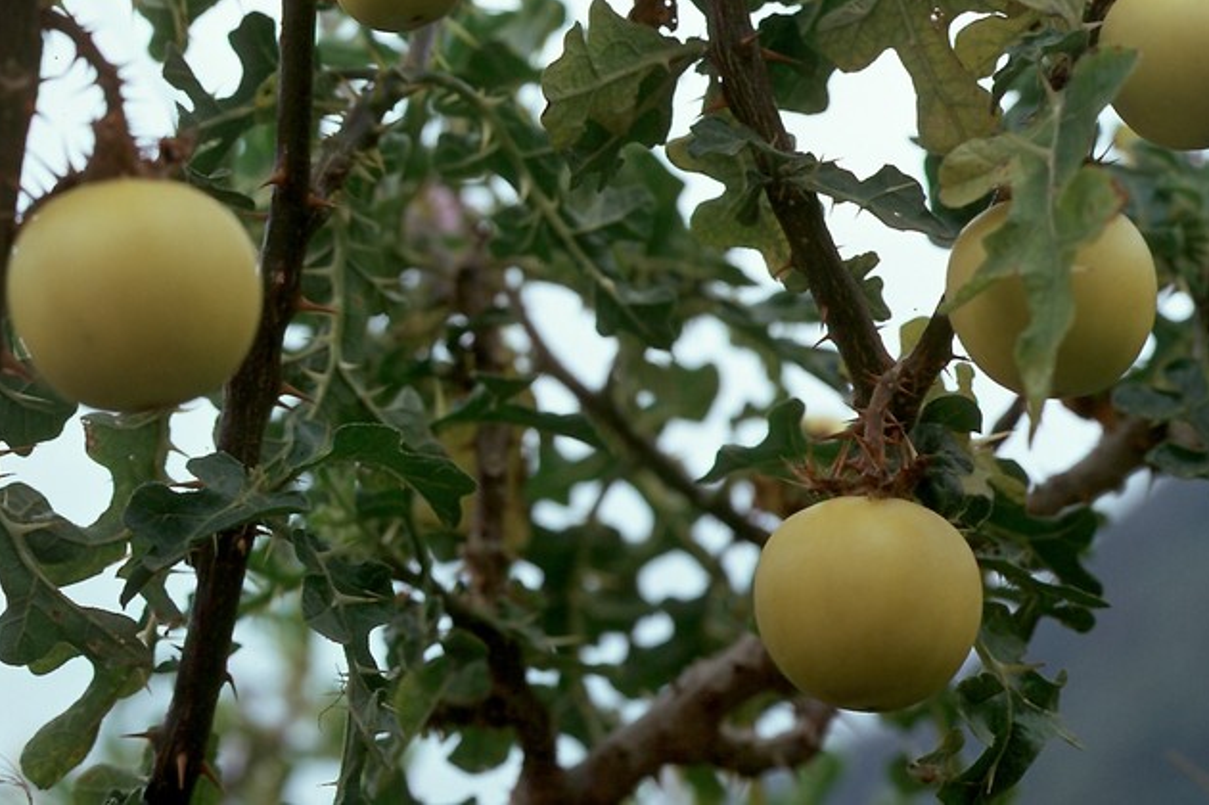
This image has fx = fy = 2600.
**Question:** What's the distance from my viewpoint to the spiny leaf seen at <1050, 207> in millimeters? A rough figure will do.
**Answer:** Its depth is about 576 mm.

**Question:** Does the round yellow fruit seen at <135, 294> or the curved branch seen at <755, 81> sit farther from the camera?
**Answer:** That would be the curved branch.

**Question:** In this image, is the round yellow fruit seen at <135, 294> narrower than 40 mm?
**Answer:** no

